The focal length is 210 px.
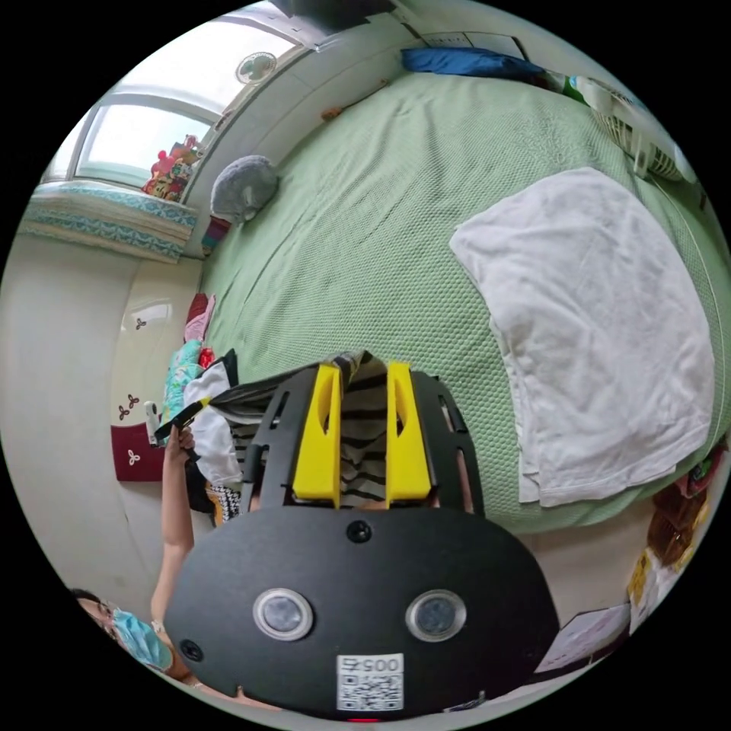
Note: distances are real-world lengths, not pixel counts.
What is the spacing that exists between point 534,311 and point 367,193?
391 mm

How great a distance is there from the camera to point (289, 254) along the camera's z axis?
497 millimetres

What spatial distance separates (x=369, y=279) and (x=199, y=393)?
0.646m

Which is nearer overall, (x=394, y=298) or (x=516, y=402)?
(x=516, y=402)

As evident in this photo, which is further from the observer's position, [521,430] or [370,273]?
[370,273]

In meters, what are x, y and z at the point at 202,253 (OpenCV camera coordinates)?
(-1.315, -0.916, 1.227)

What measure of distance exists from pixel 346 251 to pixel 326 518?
0.409 m

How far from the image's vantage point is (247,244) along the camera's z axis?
0.782 metres

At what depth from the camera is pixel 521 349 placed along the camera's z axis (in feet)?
0.580

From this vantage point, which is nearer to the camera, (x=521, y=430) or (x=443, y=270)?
(x=521, y=430)

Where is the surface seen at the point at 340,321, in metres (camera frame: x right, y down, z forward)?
(-0.047, -0.082, 0.351)

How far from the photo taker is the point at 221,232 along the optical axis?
111.2 centimetres

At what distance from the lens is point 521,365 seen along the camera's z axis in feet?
0.600

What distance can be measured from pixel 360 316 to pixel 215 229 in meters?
1.589

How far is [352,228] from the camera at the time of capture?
359 millimetres

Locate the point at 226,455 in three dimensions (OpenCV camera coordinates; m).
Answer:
(-0.397, 0.238, 0.489)

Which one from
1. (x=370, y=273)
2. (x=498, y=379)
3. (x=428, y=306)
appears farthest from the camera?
(x=370, y=273)

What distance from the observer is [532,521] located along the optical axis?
0.178 metres

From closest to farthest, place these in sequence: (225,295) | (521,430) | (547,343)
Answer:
1. (547,343)
2. (521,430)
3. (225,295)

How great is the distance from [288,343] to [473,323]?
0.380 meters

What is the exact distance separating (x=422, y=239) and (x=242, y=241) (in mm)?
1017

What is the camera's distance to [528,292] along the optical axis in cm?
15.7

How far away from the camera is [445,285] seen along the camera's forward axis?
24.5cm
